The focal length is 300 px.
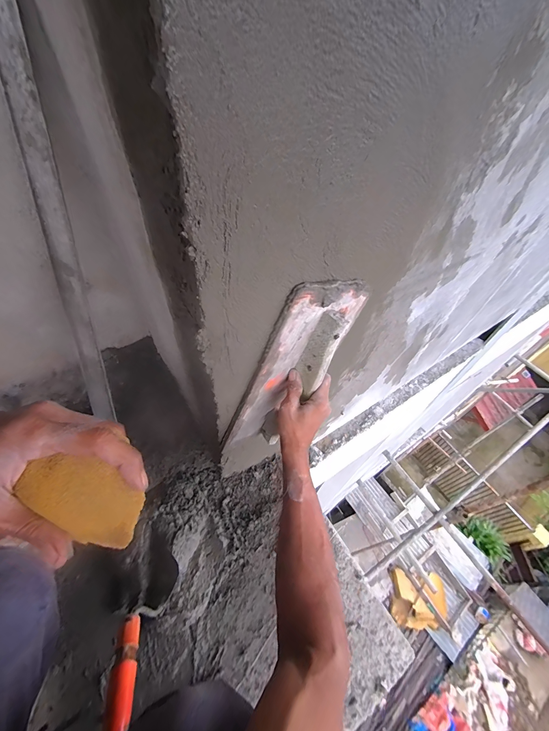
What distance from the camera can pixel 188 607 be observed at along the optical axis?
550 mm

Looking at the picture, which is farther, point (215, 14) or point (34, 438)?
point (34, 438)

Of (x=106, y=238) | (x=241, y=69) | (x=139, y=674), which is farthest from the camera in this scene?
(x=106, y=238)

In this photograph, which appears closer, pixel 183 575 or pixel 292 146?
pixel 292 146

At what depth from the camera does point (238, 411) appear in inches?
18.16

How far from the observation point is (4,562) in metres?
0.318

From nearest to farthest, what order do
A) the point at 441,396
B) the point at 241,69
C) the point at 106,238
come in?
the point at 241,69, the point at 106,238, the point at 441,396

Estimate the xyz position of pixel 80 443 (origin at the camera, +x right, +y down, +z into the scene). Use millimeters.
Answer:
(-118, 48, 184)

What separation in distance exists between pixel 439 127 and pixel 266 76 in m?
0.199

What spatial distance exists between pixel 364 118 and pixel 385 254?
0.180 meters

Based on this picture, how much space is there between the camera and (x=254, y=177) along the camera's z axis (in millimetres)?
218

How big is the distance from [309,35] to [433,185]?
0.230m

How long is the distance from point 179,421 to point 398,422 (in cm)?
177.2

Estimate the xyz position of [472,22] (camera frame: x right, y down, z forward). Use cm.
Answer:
(14.7, -25.6, 22.6)

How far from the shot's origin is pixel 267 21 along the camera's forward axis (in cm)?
16.0

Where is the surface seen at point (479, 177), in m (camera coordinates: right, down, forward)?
(0.260, -0.238, 0.385)

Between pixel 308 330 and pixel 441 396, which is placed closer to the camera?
pixel 308 330

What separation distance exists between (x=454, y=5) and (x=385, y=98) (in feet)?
0.212

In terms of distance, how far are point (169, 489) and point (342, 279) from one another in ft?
1.786

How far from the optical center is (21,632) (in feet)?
0.972

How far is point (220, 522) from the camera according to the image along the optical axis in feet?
2.115

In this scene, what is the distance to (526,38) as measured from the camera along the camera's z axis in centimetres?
26.8

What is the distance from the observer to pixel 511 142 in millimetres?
368
